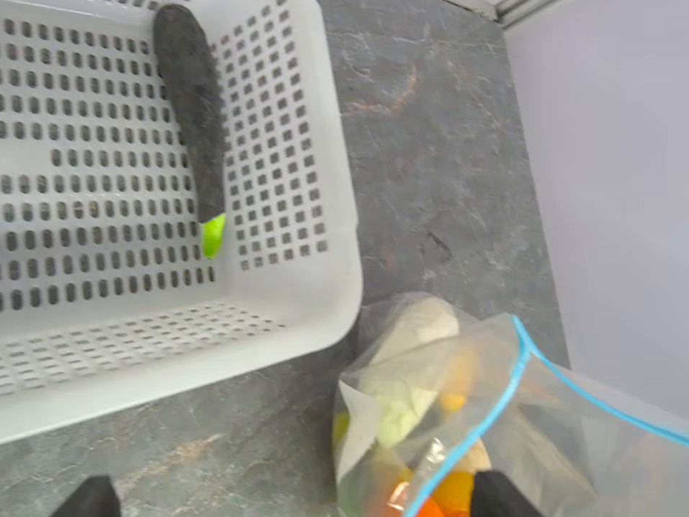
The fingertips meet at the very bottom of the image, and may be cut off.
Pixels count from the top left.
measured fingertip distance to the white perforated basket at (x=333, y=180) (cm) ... 21.9
